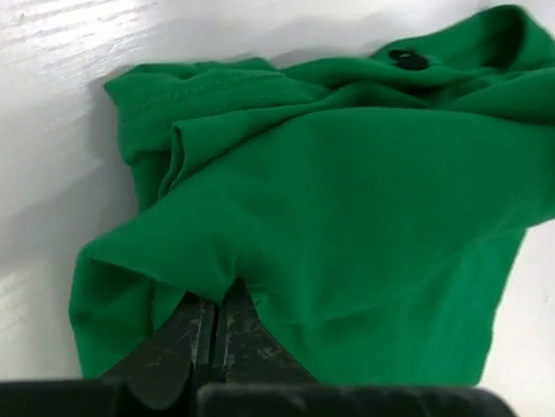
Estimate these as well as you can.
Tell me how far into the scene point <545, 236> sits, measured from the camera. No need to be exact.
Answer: Point <545, 236> sits about 350mm away.
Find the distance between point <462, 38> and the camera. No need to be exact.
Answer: Looks like 238mm.
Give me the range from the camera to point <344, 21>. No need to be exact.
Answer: Depth: 208mm.
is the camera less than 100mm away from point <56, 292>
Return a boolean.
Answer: false
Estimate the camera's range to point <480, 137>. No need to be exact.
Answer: Somewhere near 188mm.
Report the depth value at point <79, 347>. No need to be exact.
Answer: Roughly 152mm.
